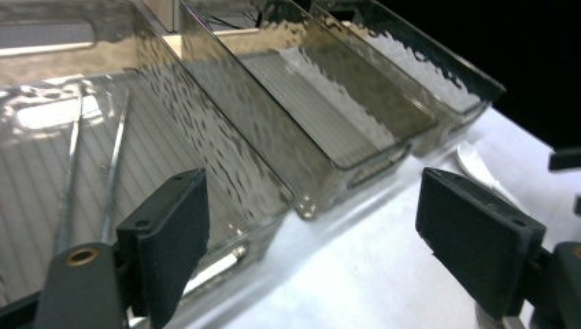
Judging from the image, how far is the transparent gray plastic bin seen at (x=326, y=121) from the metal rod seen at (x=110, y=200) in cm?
Straight line: 24.6cm.
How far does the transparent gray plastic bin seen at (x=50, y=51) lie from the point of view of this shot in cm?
I'd say 27.4cm.
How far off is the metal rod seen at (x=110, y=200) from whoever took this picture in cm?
Roughly 22.4cm from the viewpoint.
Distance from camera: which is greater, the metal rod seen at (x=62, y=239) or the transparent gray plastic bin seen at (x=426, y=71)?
The transparent gray plastic bin is deeper.
